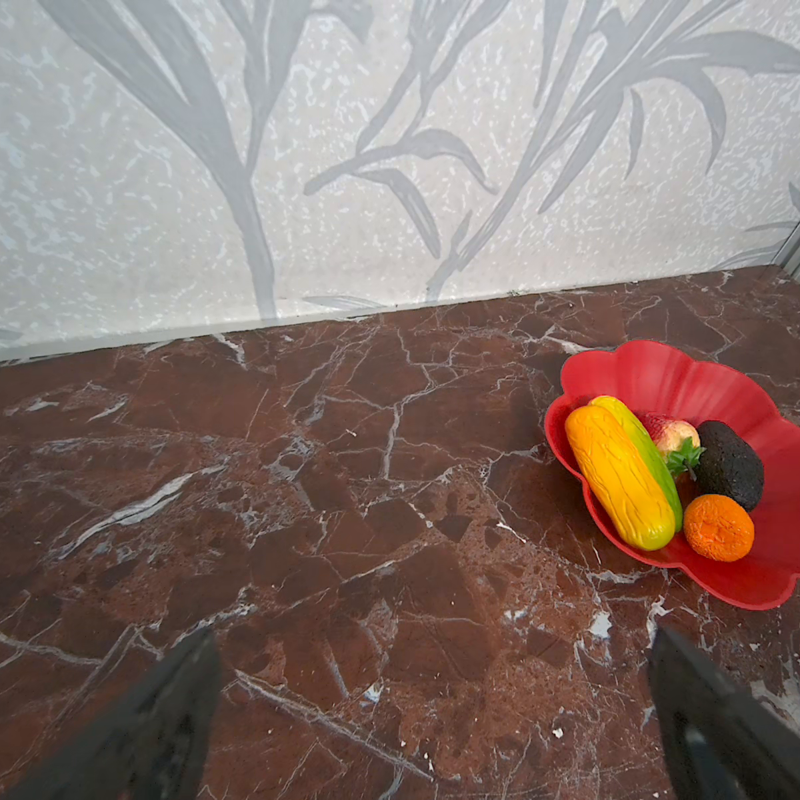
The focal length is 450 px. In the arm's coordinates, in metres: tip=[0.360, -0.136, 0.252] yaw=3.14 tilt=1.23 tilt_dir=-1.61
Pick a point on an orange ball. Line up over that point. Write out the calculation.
Orange ball: pixel (719, 523)
Where the gripper would land: (387, 786)
Error right in the picture ≈ 0.254 m
Error up in the picture ≈ 0.147 m
Picture right, in the arm's axes = (cos(yaw), sin(yaw)) = (cos(3.14), sin(3.14)) = (-1.000, 0.002)
Picture up, in the arm's axes = (-sin(yaw), cos(yaw)) = (-0.002, -1.000)
Move = error right · picture right + error up · picture up = 0.254 · (-1.000, 0.002) + 0.147 · (-0.002, -1.000) = (-0.254, -0.146) m
New position = tip + move = (0.360, -0.136) + (-0.254, -0.146) = (0.106, -0.282) m
Length of the move = √((-0.254)² + (-0.146)²) = 0.293 m
Lined up already (within 0.02 m)? 0.293 ≥ 0.02, so no
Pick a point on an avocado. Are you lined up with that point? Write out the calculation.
Avocado: pixel (727, 473)
Where the gripper would land: (387, 786)
Error right in the picture ≈ 0.279 m
Error up in the picture ≈ 0.190 m
Picture right, in the arm's axes = (cos(yaw), sin(yaw)) = (cos(3.14), sin(3.14)) = (-1.000, 0.002)
Picture up, in the arm's axes = (-sin(yaw), cos(yaw)) = (-0.002, -1.000)
Move = error right · picture right + error up · picture up = 0.279 · (-1.000, 0.002) + 0.190 · (-0.002, -1.000) = (-0.279, -0.189) m
New position = tip + move = (0.360, -0.136) + (-0.279, -0.189) = (0.081, -0.325) m
Length of the move = √((-0.279)² + (-0.189)²) = 0.337 m
Lined up (within 0.02 m)? 0.337 ≥ 0.02, so no
